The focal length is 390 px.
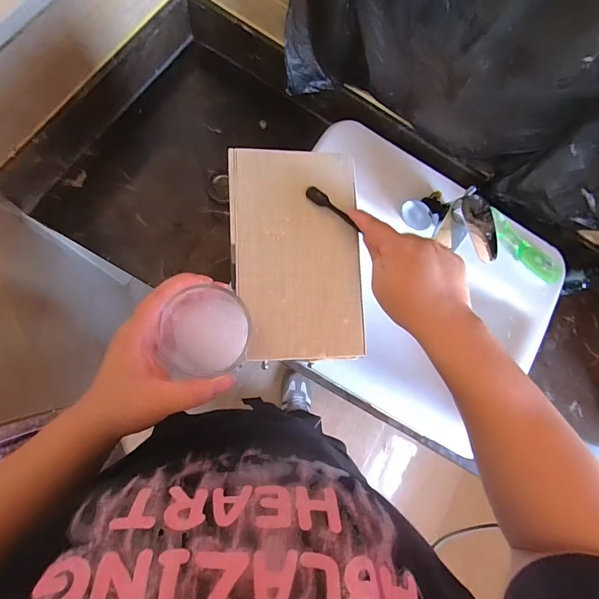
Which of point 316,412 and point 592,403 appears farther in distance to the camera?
point 316,412

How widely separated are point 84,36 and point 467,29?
55.7cm

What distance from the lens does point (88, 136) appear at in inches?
27.63

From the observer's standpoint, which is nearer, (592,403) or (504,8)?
(504,8)

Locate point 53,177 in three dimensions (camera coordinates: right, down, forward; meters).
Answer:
(-0.439, -0.219, 0.689)

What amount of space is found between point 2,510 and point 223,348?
0.194 metres

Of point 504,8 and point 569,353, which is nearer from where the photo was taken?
point 504,8

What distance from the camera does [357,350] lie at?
0.401 metres

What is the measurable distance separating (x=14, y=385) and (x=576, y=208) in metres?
0.855

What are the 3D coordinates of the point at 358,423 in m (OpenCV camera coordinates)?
(0.218, 0.459, 1.426)

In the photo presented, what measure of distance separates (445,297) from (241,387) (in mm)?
1179

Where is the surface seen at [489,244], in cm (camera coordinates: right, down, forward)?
(29.4, -8.6, 59.8)

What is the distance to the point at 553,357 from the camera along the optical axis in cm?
84.1

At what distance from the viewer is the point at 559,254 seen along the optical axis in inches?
28.85

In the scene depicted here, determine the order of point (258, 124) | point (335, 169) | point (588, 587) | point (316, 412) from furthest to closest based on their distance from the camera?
point (316, 412) > point (258, 124) > point (335, 169) > point (588, 587)

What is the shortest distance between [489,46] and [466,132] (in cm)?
14.9

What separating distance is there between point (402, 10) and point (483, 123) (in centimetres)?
20.1

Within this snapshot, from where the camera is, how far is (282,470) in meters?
0.257

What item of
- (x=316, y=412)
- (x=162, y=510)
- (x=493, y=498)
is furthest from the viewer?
(x=316, y=412)

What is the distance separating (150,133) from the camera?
0.765 m

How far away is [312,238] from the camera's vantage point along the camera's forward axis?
40.8cm

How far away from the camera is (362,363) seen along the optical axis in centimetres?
75.2

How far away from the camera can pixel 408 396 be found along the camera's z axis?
2.396 feet
